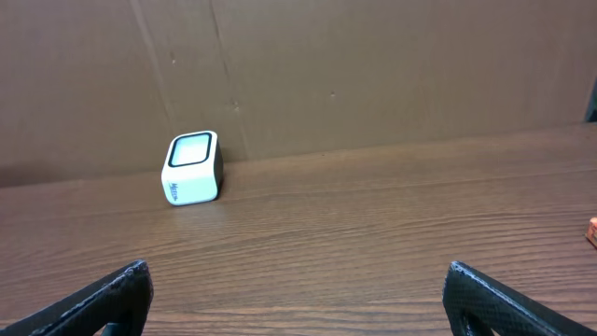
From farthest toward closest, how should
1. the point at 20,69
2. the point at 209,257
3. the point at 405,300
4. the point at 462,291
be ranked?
the point at 20,69 > the point at 209,257 > the point at 405,300 > the point at 462,291

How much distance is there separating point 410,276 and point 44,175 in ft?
2.79

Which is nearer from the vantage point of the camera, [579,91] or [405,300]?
[405,300]

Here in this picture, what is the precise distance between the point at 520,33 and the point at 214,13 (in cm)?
54.8

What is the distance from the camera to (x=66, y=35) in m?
0.58

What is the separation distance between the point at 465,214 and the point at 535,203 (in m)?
0.09

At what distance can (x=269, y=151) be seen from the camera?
66.1cm

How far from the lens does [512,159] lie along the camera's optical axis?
0.50 meters

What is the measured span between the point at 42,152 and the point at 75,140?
98 millimetres

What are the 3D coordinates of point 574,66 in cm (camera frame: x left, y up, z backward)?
(-50.7, 18.2, -54.7)

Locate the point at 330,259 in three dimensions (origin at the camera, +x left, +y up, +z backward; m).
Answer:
(-0.041, -0.108, -0.355)

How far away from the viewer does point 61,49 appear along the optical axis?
59.8 centimetres

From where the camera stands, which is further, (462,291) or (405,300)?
(405,300)

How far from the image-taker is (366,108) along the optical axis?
0.61m

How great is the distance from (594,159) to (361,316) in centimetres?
46.8

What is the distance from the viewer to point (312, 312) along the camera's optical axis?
29.4 cm

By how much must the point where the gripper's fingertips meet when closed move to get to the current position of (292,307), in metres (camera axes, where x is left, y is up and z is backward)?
(0.003, -0.106, -0.207)

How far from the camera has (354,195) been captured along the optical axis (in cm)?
47.2

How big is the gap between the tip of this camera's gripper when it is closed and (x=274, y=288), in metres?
0.25

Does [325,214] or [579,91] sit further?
[579,91]

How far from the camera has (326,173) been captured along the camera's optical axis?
555 millimetres

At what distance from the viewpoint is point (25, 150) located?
2.314 feet

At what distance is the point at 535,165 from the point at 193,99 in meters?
0.62

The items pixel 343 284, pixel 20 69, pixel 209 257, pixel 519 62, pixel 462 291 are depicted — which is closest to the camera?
pixel 462 291

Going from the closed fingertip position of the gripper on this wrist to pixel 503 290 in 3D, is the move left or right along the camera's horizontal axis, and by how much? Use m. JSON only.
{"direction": "right", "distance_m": 0.050}

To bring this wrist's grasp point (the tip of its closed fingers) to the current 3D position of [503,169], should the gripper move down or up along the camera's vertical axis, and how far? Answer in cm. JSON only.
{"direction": "up", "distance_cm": 3.1}

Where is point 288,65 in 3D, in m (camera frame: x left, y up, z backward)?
(0.014, 0.194, -0.582)
